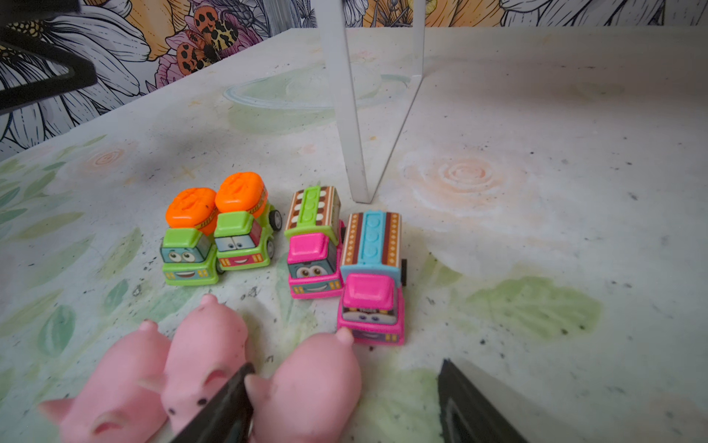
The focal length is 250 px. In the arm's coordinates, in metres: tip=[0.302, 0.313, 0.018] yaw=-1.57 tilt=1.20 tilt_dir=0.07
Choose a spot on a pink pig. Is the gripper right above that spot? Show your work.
Pink pig: at (303, 403)
Where the gripper would land: (344, 376)
Gap right in the picture: about -0.012 m
Gap up in the picture: about -0.009 m
Picture right, in the arm's axes = (cos(yaw), sin(yaw)) = (cos(-1.57), sin(-1.57)) = (0.001, -1.000)
Picture up, in the arm's axes = (-sin(yaw), cos(yaw)) = (1.000, 0.001)
Move = gap right * picture right + gap up * picture up = -0.012 * (0.001, -1.000) + (-0.009) * (1.000, 0.001) = (-0.009, 0.012) m
Goal = tip + move = (0.302, 0.313) + (-0.009, 0.012) = (0.293, 0.325) m
Distance to move = sqrt((-0.009)^2 + 0.012^2) = 0.015 m
Lined up (within 0.02 m)? 0.015 < 0.02, so yes
